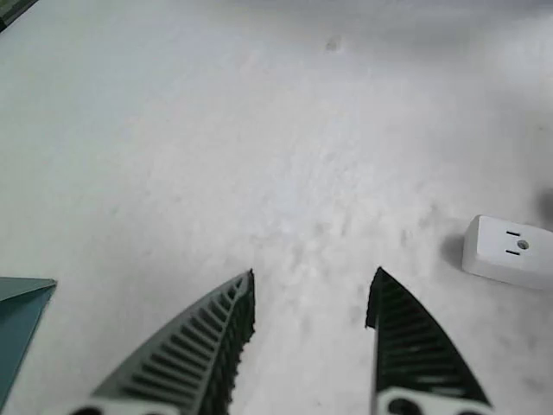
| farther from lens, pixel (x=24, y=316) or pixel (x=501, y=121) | Pixel (x=501, y=121). |
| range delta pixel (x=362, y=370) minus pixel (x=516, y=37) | -13.4 centimeters. |
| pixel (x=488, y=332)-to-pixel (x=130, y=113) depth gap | 12.2 centimeters. |
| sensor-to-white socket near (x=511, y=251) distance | 20.8 centimeters. |
